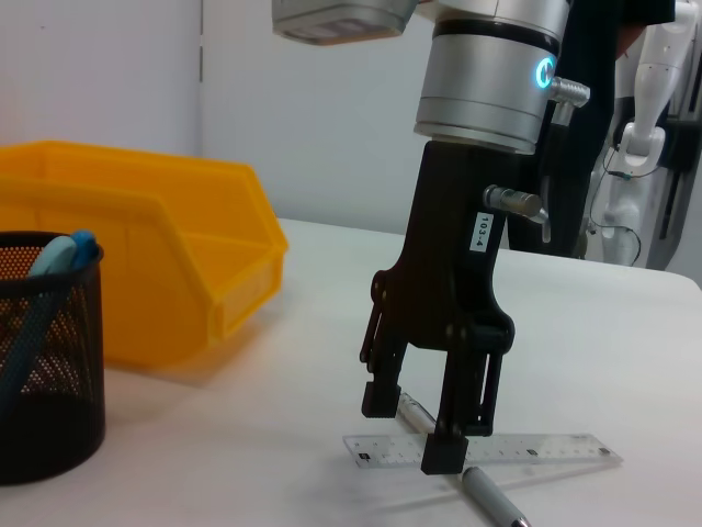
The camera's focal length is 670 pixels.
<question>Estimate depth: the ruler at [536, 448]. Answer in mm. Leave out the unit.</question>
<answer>387</answer>
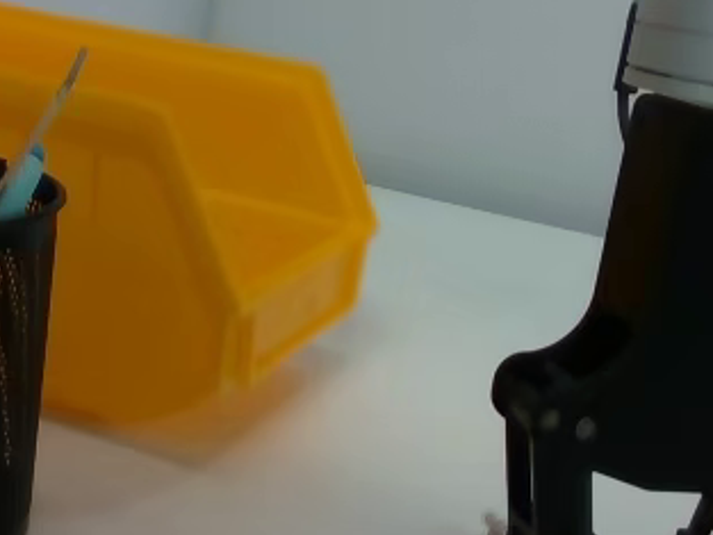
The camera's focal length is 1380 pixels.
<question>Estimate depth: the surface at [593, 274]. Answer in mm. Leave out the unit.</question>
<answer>773</answer>
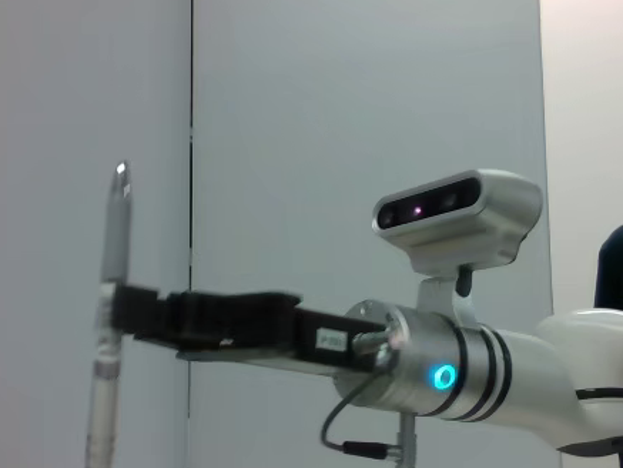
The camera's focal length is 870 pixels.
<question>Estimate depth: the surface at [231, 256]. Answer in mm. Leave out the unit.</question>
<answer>999</answer>
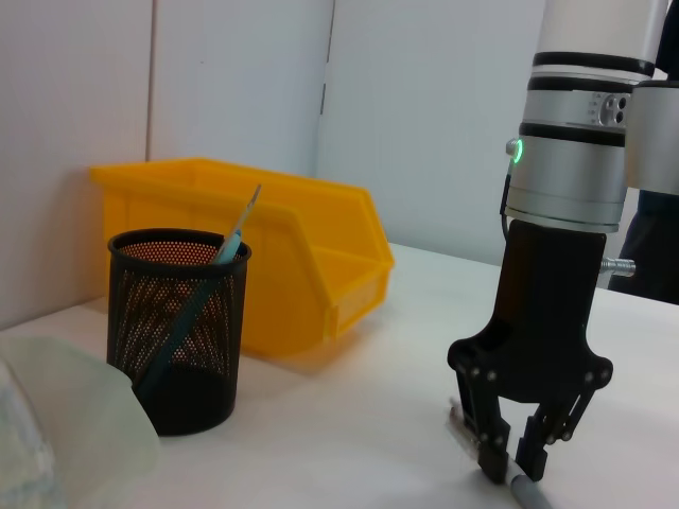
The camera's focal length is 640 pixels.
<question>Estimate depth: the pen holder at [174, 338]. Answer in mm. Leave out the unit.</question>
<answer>362</answer>
